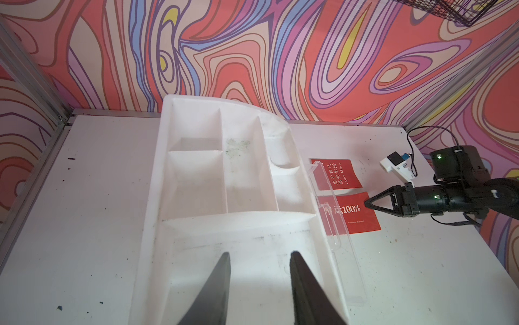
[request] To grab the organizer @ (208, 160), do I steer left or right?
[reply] left
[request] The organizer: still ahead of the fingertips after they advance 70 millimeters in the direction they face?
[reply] yes
